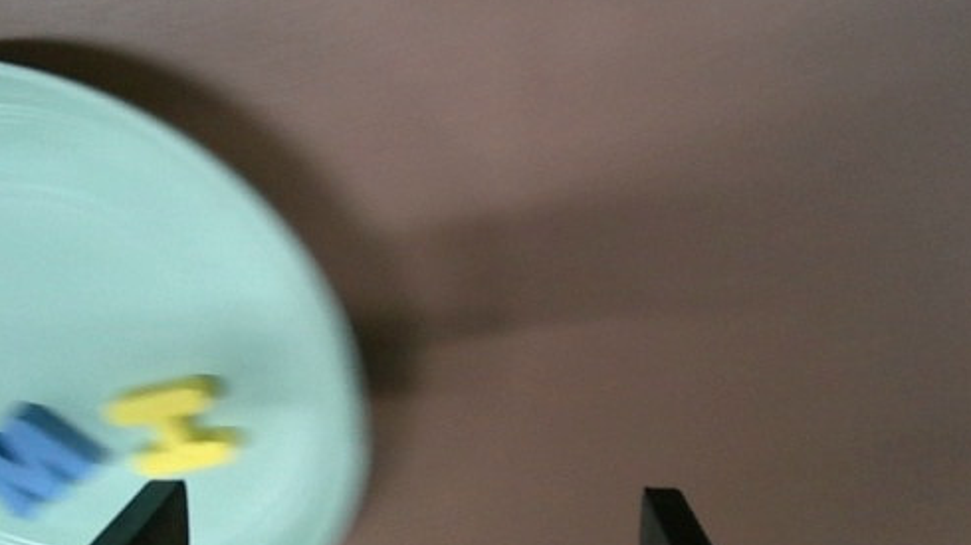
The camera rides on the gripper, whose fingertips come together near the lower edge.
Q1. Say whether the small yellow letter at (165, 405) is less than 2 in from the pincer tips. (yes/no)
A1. No

